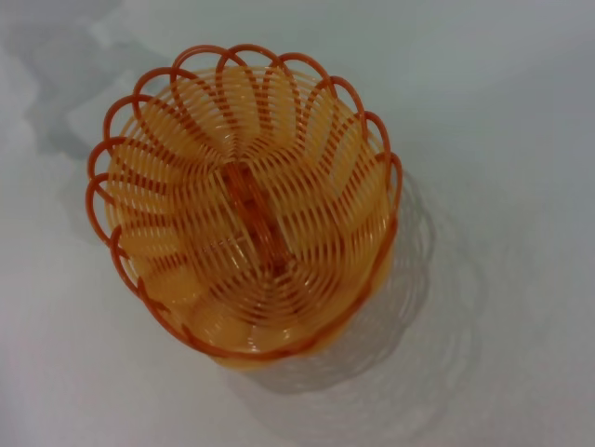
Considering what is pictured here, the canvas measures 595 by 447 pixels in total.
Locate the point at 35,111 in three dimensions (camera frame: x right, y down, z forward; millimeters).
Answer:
(-189, -80, 402)

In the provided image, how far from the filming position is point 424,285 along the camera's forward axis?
28.0 centimetres

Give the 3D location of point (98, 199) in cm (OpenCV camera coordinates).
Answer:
(-12.6, -1.5, 34.6)

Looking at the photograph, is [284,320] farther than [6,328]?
No

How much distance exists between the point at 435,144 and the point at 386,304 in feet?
0.356

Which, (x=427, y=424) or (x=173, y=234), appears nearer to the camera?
(x=427, y=424)

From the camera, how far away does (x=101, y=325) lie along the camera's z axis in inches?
11.67

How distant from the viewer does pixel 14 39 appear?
17.94 inches

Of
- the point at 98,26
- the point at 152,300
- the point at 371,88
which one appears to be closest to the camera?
the point at 152,300

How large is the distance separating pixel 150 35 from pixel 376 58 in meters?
0.177

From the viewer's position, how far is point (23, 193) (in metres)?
0.359

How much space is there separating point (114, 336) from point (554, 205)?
238mm

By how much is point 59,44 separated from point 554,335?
404mm

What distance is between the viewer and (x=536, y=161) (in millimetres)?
314

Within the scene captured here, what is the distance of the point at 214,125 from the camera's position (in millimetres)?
324

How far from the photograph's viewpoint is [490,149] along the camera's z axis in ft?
1.065

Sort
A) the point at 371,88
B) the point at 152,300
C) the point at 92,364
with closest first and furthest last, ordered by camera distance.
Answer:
the point at 152,300, the point at 92,364, the point at 371,88

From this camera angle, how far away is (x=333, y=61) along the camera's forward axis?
0.386 m

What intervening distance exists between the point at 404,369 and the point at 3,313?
21.7 centimetres

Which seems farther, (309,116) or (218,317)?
(309,116)

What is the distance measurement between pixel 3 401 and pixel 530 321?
10.11 inches

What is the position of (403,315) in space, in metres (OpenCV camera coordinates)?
(0.048, 0.044, 0.273)

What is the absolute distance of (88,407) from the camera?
271mm
